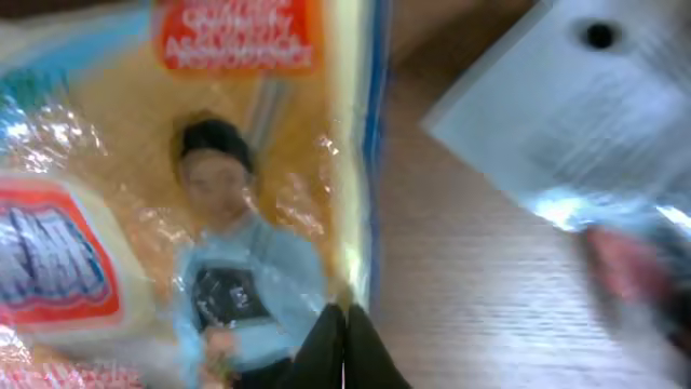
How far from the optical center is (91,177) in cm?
11.1

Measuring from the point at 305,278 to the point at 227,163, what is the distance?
1.74 inches

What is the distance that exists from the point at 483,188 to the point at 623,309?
0.061 meters

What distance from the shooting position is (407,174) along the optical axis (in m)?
0.105

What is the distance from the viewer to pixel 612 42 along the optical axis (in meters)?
0.089

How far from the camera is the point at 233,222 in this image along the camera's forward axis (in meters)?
0.112

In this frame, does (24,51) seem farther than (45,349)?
No

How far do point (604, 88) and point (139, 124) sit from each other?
0.132 meters

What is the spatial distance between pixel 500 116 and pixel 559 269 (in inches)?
2.07

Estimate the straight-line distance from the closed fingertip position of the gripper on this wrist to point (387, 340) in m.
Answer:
0.035

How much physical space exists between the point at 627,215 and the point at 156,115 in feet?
0.465

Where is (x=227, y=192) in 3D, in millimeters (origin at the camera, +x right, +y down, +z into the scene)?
(-36, 0, 108)

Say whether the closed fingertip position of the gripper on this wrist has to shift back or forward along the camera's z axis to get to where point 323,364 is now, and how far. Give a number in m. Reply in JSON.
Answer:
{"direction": "back", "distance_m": 0.033}

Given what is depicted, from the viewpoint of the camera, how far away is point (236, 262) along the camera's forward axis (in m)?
0.115

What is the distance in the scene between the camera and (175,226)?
0.114m

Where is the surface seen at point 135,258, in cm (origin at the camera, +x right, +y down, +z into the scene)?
(-7.0, 2.2, 11.8)

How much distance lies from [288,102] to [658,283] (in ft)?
0.401

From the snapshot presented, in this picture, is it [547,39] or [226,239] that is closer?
[547,39]

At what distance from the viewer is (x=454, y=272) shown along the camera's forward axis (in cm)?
11.2

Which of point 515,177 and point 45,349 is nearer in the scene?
point 515,177

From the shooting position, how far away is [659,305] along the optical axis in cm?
10.6

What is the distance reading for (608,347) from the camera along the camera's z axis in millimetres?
115

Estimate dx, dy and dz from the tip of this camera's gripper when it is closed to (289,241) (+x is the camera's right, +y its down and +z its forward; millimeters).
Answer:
(-17, -19, 18)

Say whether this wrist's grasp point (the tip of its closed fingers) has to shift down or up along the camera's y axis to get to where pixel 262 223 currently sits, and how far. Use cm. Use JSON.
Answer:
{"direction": "up", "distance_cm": 2.5}

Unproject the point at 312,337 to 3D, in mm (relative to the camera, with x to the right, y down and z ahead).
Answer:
(-6, 30, 72)
